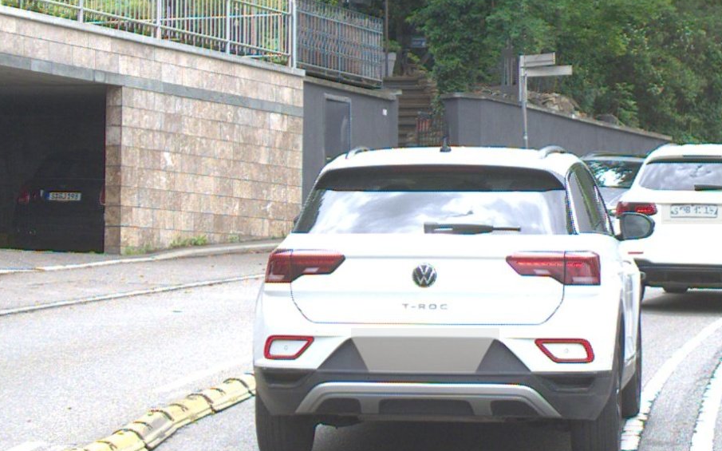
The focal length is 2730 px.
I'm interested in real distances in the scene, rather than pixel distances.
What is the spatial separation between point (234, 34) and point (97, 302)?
12.2 meters

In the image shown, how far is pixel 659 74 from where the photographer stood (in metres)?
55.4

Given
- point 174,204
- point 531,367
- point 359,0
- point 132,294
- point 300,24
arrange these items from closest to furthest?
point 531,367 → point 132,294 → point 174,204 → point 300,24 → point 359,0

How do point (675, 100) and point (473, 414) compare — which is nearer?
point (473, 414)

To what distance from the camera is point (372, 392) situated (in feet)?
40.5

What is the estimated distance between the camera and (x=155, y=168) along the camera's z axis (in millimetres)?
35271

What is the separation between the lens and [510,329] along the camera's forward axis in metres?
12.3

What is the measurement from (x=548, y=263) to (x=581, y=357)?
451 millimetres

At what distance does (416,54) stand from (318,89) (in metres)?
12.0

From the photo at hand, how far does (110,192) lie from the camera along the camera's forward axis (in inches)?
1426

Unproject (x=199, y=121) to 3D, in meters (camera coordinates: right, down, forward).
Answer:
(-2.15, -1.37, 36.33)

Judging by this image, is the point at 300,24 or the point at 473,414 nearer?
the point at 473,414

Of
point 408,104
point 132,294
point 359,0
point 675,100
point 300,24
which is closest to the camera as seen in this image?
point 132,294

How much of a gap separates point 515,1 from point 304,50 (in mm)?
7215

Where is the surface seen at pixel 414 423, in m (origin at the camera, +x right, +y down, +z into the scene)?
(0.24, 0.89, 12.43)

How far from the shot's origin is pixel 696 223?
26206 millimetres

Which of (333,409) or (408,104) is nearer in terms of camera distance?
(333,409)

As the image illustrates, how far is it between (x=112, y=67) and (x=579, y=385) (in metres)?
22.4

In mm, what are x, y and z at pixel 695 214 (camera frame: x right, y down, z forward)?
(3207, -104, 26303)

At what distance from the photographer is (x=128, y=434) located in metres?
14.6

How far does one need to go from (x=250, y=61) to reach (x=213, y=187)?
2174mm

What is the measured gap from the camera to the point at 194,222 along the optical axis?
119ft

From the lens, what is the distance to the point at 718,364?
20.0 meters
